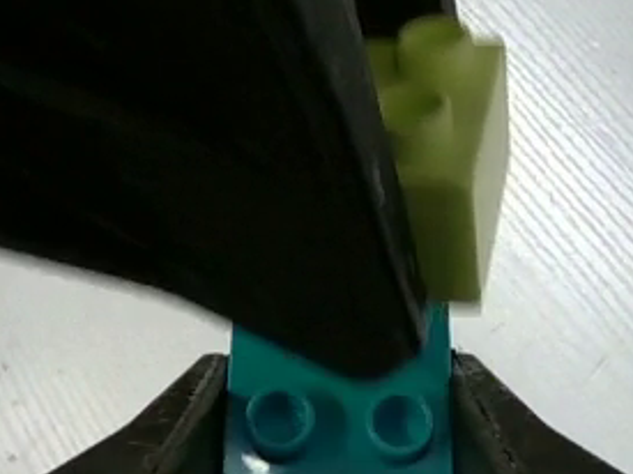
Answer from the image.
Please verify whether the lens is less than 170 mm from the surface at (268, 136). True or false? True.
Guess how far the surface at (233, 433) is from the lens. Answer in millimetres. Tell me briefly. Around 125 mm.
Can you estimate how far the surface at (298, 456) is from the surface at (268, 136), in millimetres? Tell me briefly. My estimate is 53 mm.
Let me know the depth of the surface at (542, 97). Answer in millimetres. Tell me briefly. About 334 mm.
The surface at (31, 245) — depth, in millimetres? Tell me briefly. The surface at (31, 245) sits about 97 mm away.
